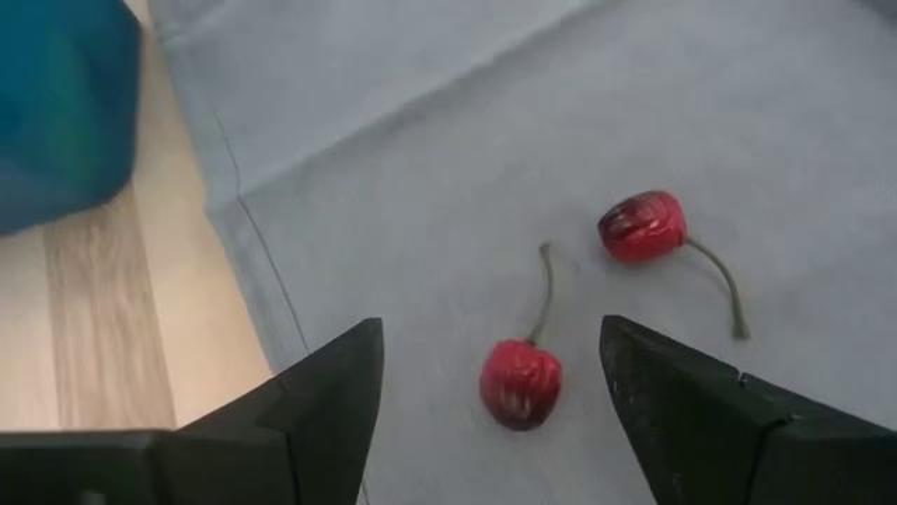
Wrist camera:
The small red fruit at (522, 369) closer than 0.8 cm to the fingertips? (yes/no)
no
